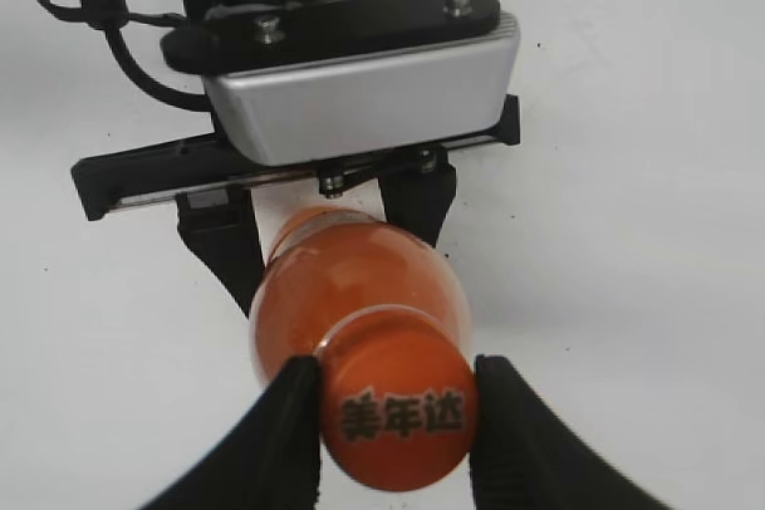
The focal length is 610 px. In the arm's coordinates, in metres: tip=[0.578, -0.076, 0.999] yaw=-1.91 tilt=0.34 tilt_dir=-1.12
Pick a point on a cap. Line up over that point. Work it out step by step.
Cap: pixel (398, 407)
Going straight down, the gripper lands at: (398, 407)
Error right in the picture ≈ -0.003 m
Error up in the picture ≈ 0.005 m
Picture right, in the arm's axes = (cos(yaw), sin(yaw)) = (cos(-1.91), sin(-1.91)) = (-0.333, -0.943)
Picture up, in the arm's axes = (-sin(yaw), cos(yaw)) = (0.943, -0.333)
Move = error right × picture right + error up × picture up = -0.003 × (-0.333, -0.943) + 0.005 × (0.943, -0.333) = (0.006, 0.001) m
New position = tip + move = (0.578, -0.076) + (0.006, 0.001) = (0.584, -0.075) m
Length of the move = √(0.006² + 0.001²) = 0.006 m
Lined up before moving (within 0.02 m)? 0.006 < 0.02, so yes
